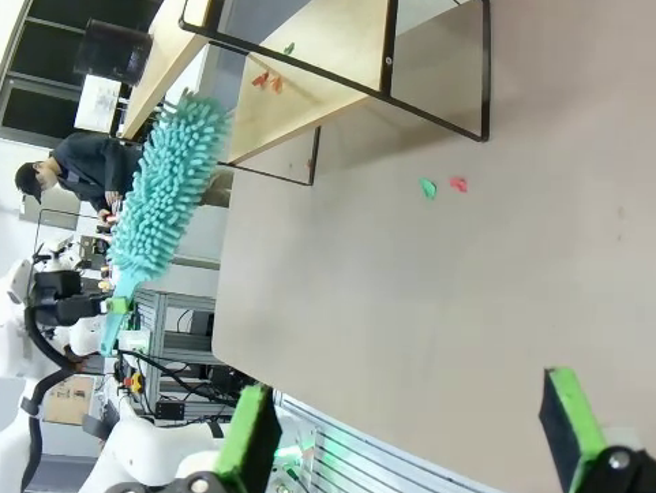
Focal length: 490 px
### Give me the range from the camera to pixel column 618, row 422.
0.354m

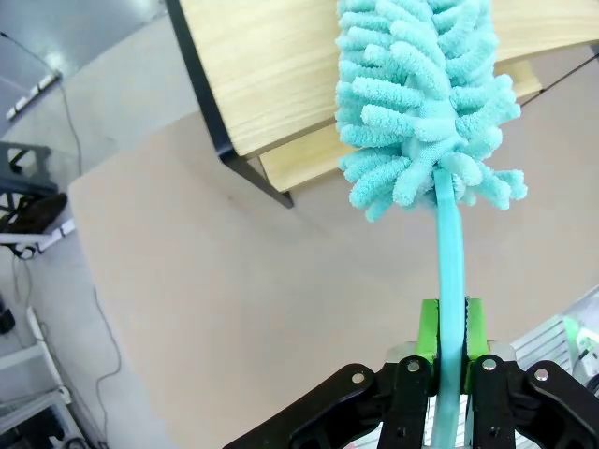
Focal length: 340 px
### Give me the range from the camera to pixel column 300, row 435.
0.081m

